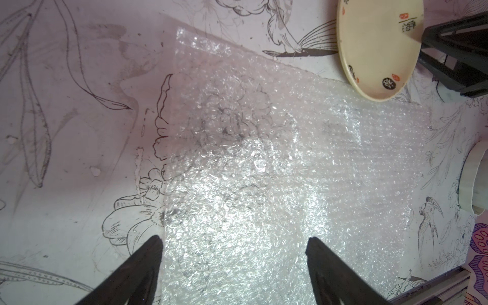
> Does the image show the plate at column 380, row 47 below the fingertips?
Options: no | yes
no
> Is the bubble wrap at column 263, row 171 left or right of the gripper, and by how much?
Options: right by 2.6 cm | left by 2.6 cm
right by 2.6 cm
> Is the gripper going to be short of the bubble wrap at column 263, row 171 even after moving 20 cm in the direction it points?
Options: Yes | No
No
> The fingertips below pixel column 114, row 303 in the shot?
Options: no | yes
no
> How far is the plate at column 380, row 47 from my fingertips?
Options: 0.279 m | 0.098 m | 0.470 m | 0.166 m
0.279 m
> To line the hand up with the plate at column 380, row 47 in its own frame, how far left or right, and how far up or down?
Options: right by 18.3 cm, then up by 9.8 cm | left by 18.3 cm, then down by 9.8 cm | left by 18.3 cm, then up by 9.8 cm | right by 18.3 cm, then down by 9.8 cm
right by 18.3 cm, then up by 9.8 cm
